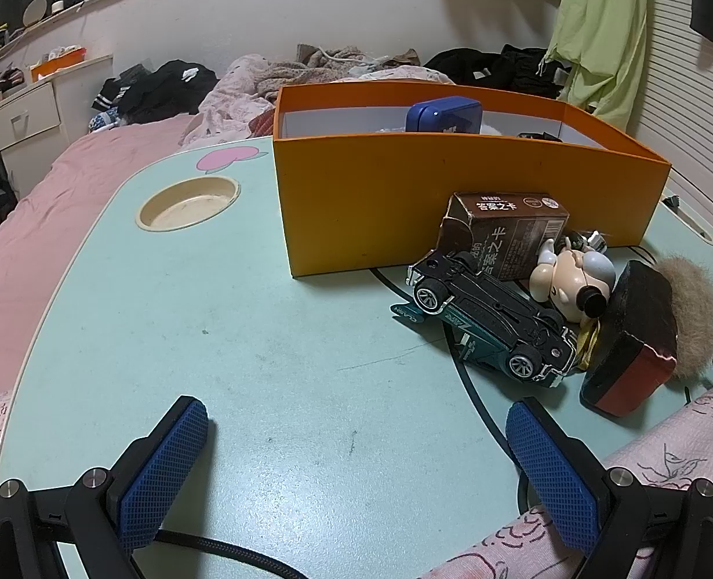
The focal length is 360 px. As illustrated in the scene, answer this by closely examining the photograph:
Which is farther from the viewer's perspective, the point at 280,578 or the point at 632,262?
the point at 632,262

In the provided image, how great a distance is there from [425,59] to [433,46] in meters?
0.064

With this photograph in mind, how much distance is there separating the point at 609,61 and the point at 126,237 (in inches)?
46.64

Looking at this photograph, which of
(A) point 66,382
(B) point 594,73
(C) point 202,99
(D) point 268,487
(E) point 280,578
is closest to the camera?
(E) point 280,578

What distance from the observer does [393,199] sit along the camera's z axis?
0.490 feet

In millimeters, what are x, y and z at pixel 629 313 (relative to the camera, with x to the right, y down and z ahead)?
(97, 8, 100)

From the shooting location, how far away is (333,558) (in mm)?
82

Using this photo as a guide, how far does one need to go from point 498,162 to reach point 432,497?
0.442ft

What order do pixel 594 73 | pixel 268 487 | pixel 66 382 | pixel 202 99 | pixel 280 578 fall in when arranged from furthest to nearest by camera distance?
pixel 202 99
pixel 594 73
pixel 66 382
pixel 268 487
pixel 280 578

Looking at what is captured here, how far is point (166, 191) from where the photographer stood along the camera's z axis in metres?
0.245

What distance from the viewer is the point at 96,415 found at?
11.1 centimetres

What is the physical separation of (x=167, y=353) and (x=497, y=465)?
136 mm

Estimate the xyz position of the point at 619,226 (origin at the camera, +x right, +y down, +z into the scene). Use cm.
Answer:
(17.0, -4.1, 18.3)

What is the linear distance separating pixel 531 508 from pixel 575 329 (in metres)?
0.086

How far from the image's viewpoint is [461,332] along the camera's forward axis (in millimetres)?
131

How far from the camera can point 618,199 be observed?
0.167m

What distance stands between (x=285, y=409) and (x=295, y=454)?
0.70 inches

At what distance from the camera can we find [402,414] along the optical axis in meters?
0.119

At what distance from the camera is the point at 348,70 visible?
3.340 feet

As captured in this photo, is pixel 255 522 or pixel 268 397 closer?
pixel 255 522

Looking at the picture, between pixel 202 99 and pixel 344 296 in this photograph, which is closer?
pixel 344 296

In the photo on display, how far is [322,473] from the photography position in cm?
10.3

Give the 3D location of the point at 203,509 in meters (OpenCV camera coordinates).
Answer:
(-0.049, 0.069, 0.090)
